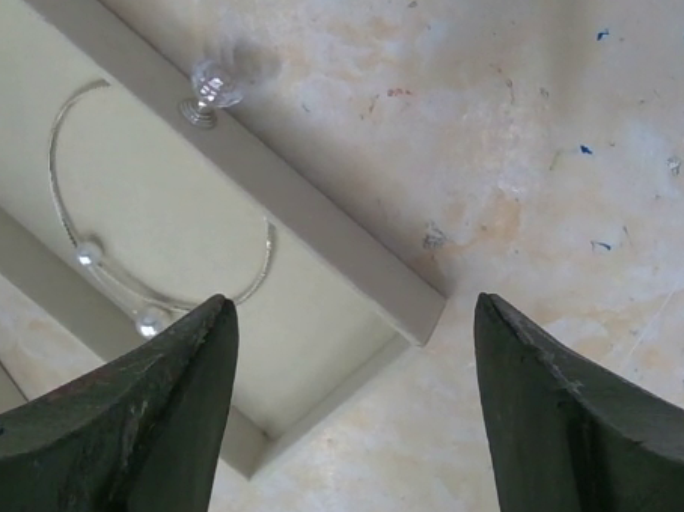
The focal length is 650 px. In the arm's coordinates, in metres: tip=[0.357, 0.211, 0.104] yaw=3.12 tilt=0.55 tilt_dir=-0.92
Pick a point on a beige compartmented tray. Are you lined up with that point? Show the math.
Beige compartmented tray: at (6, 38)
Spot straight below the gripper: (449, 175)
Offset right in the image ~ -0.184 m
Offset up in the image ~ 0.034 m
Image right, in the arm's axes = (cos(yaw), sin(yaw)) = (cos(3.12), sin(3.12)) = (-1.000, 0.022)
Image up, in the arm's axes = (-sin(yaw), cos(yaw)) = (-0.022, -1.000)
Move = offset right * image right + offset up * image up = -0.184 * (-1.000, 0.022) + 0.034 * (-0.022, -1.000) = (0.183, -0.038) m
New position = tip + move = (0.357, 0.211) + (0.183, -0.038) = (0.540, 0.173) m
Length of the move = sqrt(0.183**2 + (-0.038)**2) = 0.187 m
Lined up (within 0.02 m)? 0.187 >= 0.02, so no
